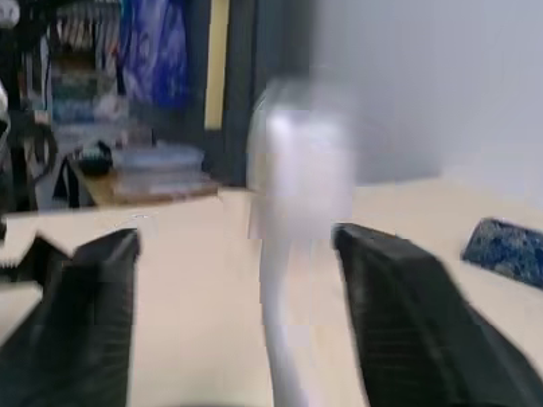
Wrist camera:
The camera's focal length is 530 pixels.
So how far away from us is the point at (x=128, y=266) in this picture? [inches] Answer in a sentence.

From the viewpoint of this photo, the point at (x=128, y=266) is 3.4 in away.

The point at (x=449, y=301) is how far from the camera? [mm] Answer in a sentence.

Along the camera's viewing axis, the point at (x=449, y=301) is 70 mm out.

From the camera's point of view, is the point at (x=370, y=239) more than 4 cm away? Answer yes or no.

yes

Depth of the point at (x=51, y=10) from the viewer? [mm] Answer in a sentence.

Seen from the camera, the point at (x=51, y=10) lies at a depth of 1057 mm.

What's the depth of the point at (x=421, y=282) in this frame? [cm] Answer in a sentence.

The camera is separated from the point at (x=421, y=282) by 7.2 cm.

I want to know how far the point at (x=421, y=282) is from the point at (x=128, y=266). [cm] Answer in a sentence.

The distance of the point at (x=421, y=282) from the point at (x=128, y=266) is about 4.5 cm.

